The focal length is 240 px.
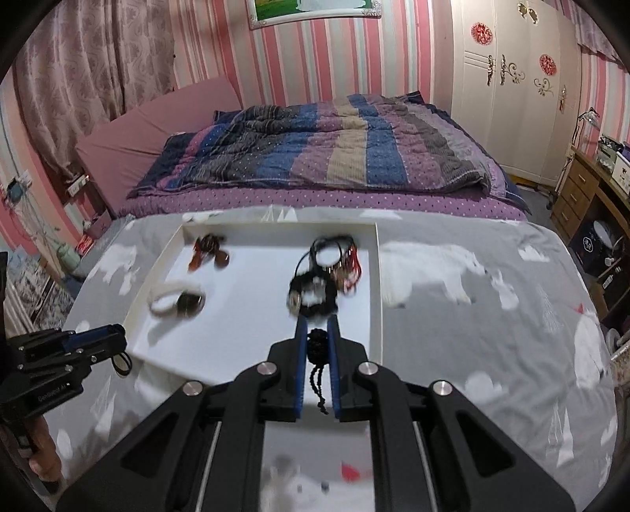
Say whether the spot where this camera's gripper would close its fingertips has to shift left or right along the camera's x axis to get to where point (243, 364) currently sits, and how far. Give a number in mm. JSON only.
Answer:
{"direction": "left", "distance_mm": 81}

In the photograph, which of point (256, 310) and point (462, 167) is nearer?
point (256, 310)

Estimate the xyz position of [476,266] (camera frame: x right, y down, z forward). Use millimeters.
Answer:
(234, 11, 298)

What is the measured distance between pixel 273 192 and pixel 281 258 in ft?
2.32

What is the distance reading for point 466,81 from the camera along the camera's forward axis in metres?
1.31

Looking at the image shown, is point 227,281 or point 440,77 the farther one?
point 440,77

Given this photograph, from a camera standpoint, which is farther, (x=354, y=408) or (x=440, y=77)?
(x=440, y=77)

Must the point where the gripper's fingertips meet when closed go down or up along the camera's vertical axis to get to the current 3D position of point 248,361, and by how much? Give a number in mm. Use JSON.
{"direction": "down", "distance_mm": 78}

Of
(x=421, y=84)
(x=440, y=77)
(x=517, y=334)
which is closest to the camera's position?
(x=517, y=334)

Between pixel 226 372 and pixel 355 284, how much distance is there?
0.617ft

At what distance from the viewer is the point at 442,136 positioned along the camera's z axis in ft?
3.75

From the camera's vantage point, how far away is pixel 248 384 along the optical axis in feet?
0.21

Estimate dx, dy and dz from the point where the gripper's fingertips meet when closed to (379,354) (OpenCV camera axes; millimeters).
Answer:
(61, 56, 87)

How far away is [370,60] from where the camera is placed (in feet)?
5.95

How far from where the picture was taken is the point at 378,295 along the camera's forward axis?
265 mm

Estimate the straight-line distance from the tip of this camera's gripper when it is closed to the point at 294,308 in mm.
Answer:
157

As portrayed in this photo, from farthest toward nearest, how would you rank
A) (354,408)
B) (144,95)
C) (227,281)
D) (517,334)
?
1. (144,95)
2. (227,281)
3. (517,334)
4. (354,408)

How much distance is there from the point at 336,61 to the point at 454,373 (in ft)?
8.95

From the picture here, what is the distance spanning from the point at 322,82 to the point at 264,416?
2.79 m

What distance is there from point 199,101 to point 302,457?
2.52m

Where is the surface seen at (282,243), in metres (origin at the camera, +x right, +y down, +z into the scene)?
(-0.050, -0.023, 0.364)

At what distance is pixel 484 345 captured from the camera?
8.71 inches

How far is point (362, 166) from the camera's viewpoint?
0.94 metres

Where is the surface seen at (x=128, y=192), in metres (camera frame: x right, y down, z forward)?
(-1.204, -0.424, 1.177)

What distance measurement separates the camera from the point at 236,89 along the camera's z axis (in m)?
2.22

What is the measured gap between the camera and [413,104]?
1.80 meters

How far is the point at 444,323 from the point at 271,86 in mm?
2853
